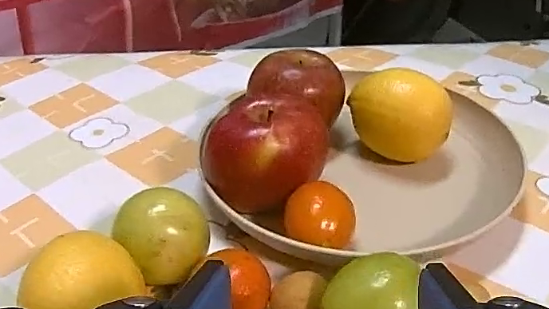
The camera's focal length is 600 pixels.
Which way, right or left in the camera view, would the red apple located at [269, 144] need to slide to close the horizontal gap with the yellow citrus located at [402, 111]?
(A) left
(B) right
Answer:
B
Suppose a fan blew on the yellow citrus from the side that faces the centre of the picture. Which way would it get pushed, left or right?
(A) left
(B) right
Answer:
B
